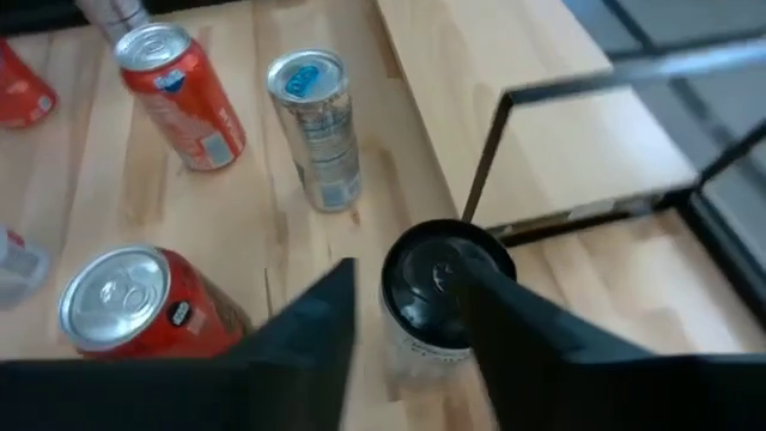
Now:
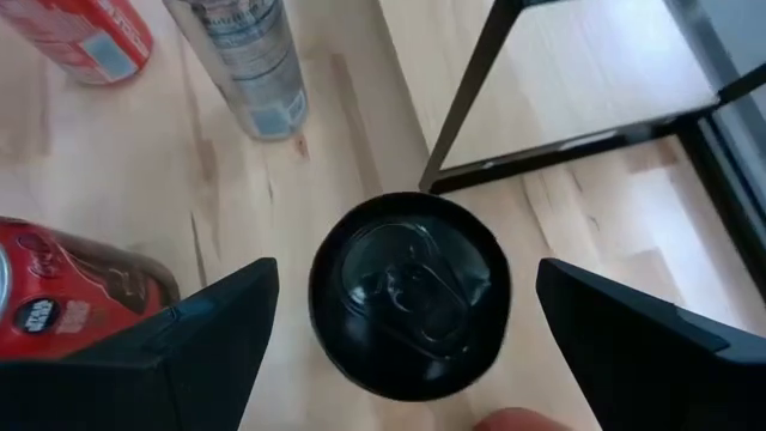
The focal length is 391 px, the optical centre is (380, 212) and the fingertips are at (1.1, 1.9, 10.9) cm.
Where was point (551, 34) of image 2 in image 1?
[551, 127]
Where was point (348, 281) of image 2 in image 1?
[407, 275]
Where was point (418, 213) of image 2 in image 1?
[454, 236]
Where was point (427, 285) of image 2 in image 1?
[458, 278]
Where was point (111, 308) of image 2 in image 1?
[216, 322]
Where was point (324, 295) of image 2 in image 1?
[393, 282]
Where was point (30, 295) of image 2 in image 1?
[178, 298]
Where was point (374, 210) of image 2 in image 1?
[422, 233]
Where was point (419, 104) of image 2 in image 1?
[450, 180]
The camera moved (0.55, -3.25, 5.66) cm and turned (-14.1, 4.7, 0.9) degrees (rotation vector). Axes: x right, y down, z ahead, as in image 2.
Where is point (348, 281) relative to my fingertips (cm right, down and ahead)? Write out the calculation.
In image 1: (407, 275)
Lens distortion: small
Corrected for the turn = (407, 275) rotated by (14.1, -4.7, -0.9) degrees = (375, 178)
Parallax in y = 178 − 281 = -103 px
Pixels from centre = 178 − 212 = -34 px
Depth = (focal length × move down − pixels from centre × move ahead) / parallax = (391 × (-3.25) − (-34) × 5.66) / (-103) = (-1270.75 − (-192.44)) / (-103) = -1078.31 / (-103) = 10.5 cm
Right of the camera = (x − centre x) × depth / focal length = (348 − 380) × 10.5 / 391 = -0.9 cm
Down from the camera = (y − centre y) × depth / focal length = (281 − 212) × 10.5 / 391 = 1.9 cm
Offset = (right, down, depth) − fingertips = (-0.9, 1.9, 10.5) − (1.1, 1.9, 10.9) = (-2.0, 0.0, -0.4) cm
Between the fingers? yes
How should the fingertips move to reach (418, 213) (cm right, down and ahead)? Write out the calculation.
In image 1: (454, 236)
Lens distortion: small
Corrected for the turn = (454, 236) rotated by (14.1, -4.7, -0.9) degrees = (422, 138)
Parallax in y = 138 − 213 = -75 px
Pixels from centre = 138 − 212 = -74 px
Depth = (focal length × move down − pixels from centre × move ahead) / parallax = (391 × (-3.25) − (-74) × 5.66) / (-75) = (-1270.75 − (-418.84)) / (-75) = -851.91 / (-75) = 11.4 cm
Right of the camera = (x − centre x) × depth / focal length = (418 − 380) × 11.4 / 391 = 1.1 cm
Down from the camera = (y − centre y) × depth / focal length = (213 − 212) × 11.4 / 391 = 0.0 cm
Offset = (right, down, depth) − fingertips = (1.1, 0.0, 11.4) − (1.1, 1.9, 10.9) = (0.0, -1.9, 0.5) cm
Between the fingers? maybe
